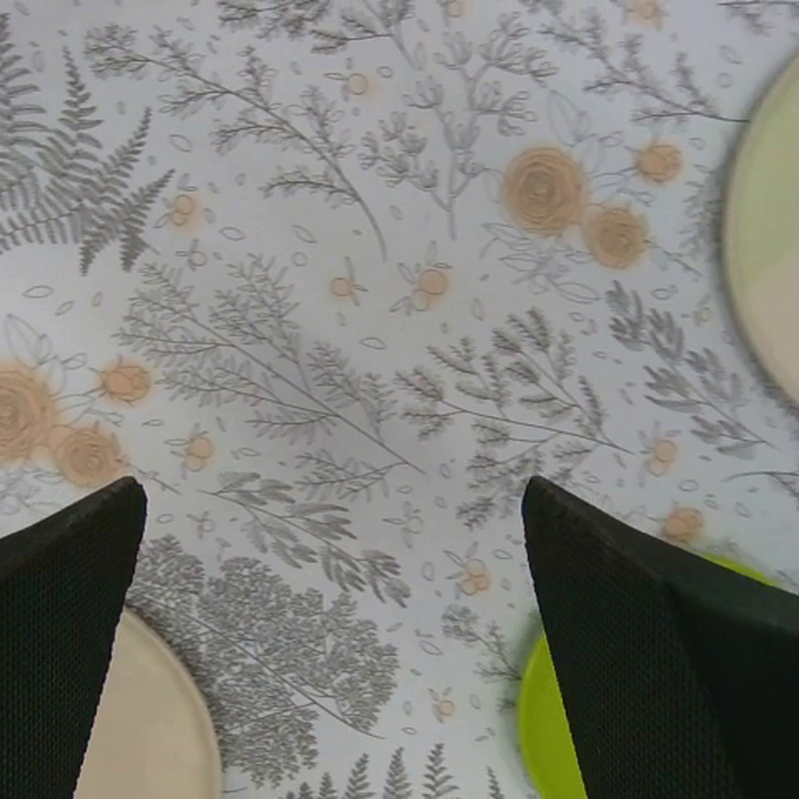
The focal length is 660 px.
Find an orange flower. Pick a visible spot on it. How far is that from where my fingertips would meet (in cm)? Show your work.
Where the fingertips would meet: pixel (330, 491), depth ≈ 14.9 cm
Orange flower: pixel (9, 408), depth ≈ 29.5 cm
Ahead = object depth - fingertip depth = 29.5 - 14.9 = 14.6 cm
Right of the fingertips ≈ -14.7 cm
Down from the fingertips ≈ -1.8 cm
Straight-line distance = sqrt(ahead^2 + right^2 + down^2) = sqrt(14.6^2 + (-14.7)^2 + (-1.8)^2) = 20.8 cm
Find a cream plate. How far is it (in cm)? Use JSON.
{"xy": [153, 748], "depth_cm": 30.7}
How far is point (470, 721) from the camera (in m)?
0.322
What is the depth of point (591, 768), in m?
0.107
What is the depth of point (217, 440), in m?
0.301
